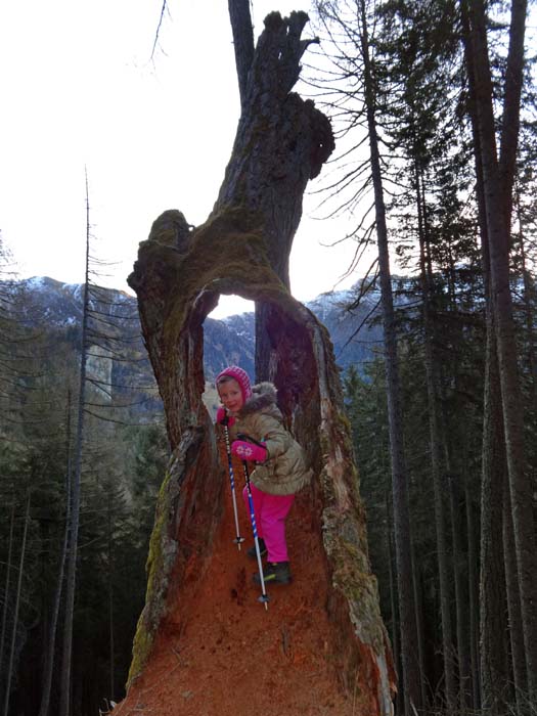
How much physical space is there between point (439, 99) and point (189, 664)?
328 inches

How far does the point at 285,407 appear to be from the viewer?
5.63m

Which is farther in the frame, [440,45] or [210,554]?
[440,45]

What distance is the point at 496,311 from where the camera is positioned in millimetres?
6688

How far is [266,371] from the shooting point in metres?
6.38

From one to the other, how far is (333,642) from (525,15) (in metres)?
8.19

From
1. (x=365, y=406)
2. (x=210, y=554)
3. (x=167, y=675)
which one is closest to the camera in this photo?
(x=167, y=675)

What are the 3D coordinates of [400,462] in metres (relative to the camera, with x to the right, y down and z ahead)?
(2.77, 2.20, 9.74)

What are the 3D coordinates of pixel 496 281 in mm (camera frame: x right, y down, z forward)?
(3305, -1104, 6730)

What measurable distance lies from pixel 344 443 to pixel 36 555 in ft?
62.5

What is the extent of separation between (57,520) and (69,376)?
261 inches

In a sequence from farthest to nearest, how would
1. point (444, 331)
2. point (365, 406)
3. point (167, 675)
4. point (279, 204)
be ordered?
point (365, 406), point (444, 331), point (279, 204), point (167, 675)

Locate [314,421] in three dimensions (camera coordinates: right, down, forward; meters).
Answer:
(0.48, 0.66, 4.81)

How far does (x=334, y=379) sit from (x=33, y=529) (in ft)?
60.2

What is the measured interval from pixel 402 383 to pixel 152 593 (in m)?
14.1

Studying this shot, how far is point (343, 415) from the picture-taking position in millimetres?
4070

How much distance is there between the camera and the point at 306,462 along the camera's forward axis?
4.55 metres

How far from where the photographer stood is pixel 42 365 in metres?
29.3

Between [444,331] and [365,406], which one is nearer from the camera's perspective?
[444,331]

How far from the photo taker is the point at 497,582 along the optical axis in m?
7.05

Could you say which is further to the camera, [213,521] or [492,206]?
[492,206]

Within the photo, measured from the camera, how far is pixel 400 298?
14625 mm

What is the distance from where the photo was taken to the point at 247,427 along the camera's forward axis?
4.16 meters
